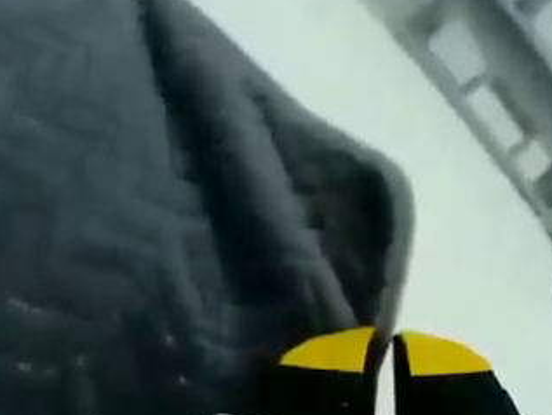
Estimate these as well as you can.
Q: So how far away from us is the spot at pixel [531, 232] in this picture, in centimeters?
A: Around 66 cm.
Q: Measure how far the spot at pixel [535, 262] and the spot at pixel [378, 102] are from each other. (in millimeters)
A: About 427 mm, straight-line.
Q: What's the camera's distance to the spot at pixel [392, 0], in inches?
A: Maybe 87 in.
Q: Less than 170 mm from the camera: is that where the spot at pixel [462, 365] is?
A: Yep
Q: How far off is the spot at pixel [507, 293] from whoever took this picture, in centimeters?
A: Roughly 33 cm from the viewpoint.
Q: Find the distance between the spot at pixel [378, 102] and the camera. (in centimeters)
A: It's 40 cm away.
